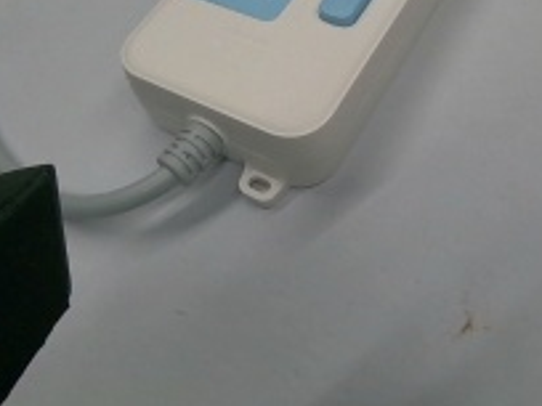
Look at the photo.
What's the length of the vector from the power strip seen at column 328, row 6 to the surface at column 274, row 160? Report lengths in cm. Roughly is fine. 5 cm
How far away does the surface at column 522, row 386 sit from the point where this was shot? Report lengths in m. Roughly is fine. 0.14 m
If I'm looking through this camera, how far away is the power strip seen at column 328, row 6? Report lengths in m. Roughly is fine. 0.17 m
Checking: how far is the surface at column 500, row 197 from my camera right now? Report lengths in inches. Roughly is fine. 6 in
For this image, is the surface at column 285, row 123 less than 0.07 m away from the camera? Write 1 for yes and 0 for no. 0
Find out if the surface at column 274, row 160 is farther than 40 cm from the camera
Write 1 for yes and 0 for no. 0
